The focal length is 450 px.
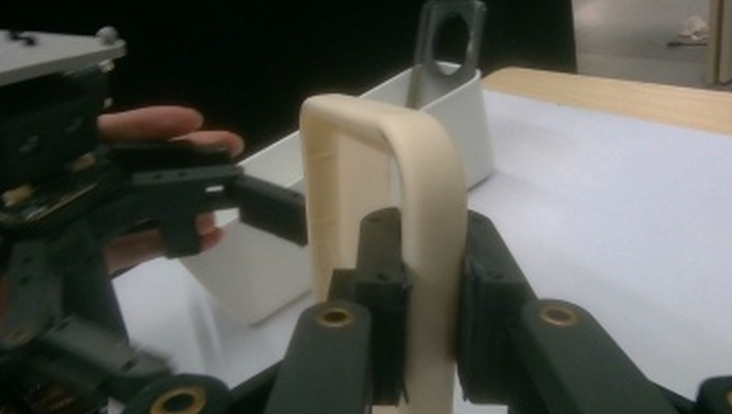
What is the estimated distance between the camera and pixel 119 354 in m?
0.133

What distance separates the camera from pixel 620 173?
1.129ft

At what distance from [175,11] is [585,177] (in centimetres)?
82.6

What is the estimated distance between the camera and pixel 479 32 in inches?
14.21

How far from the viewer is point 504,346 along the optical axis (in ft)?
0.242

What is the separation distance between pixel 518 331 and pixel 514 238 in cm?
27.8

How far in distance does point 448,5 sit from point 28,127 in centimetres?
32.7

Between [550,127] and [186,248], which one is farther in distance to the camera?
[550,127]

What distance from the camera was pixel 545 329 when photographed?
0.208 ft

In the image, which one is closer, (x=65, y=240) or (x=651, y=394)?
(x=651, y=394)

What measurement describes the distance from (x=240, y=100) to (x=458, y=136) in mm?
713

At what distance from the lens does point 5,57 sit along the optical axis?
167 millimetres

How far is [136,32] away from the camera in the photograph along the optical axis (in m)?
0.861

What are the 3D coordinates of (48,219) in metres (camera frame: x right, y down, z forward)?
(-0.121, 0.005, 0.176)

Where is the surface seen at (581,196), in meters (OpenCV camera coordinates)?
(0.166, -0.008, 0.341)

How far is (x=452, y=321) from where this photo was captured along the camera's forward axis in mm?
82
